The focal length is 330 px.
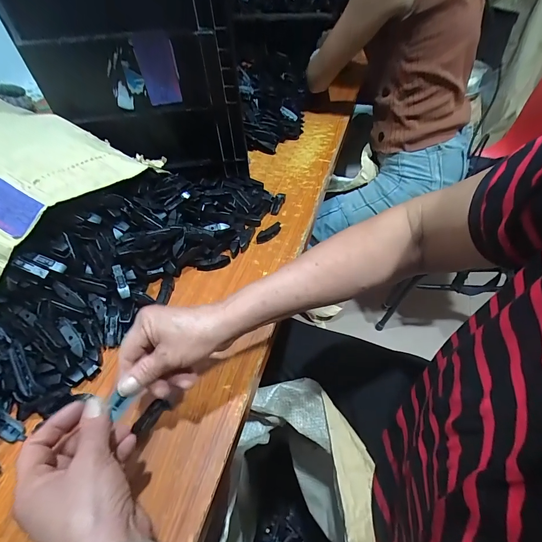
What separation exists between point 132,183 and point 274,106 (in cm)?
43.9

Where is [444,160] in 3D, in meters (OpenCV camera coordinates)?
(0.373, -0.238, 0.700)

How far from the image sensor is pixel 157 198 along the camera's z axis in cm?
51.4

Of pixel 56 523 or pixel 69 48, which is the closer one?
pixel 56 523

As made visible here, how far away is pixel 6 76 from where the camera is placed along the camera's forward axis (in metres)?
0.866

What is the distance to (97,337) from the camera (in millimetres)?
424

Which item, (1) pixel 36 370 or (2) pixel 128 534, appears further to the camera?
(1) pixel 36 370

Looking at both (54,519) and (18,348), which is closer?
(54,519)

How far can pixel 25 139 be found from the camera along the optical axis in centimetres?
46.7

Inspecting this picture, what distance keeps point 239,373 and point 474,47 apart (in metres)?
0.767

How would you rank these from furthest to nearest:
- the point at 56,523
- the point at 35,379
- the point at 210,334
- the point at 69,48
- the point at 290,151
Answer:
1. the point at 290,151
2. the point at 69,48
3. the point at 35,379
4. the point at 210,334
5. the point at 56,523

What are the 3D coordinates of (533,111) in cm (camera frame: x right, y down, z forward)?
(68.0, -41.4, 84.4)

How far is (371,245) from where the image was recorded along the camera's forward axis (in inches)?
13.09

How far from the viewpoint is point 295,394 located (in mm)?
466

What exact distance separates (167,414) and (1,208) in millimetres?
328

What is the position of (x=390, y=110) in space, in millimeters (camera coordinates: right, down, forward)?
(256, -343, 695)

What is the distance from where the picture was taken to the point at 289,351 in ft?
1.775

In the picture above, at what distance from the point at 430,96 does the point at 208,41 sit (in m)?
0.458

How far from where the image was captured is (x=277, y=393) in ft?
1.537

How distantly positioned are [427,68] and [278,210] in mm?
408

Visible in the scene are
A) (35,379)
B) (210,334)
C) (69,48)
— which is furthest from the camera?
(69,48)

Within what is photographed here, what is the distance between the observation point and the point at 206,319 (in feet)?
1.009

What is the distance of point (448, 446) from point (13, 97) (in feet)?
4.095
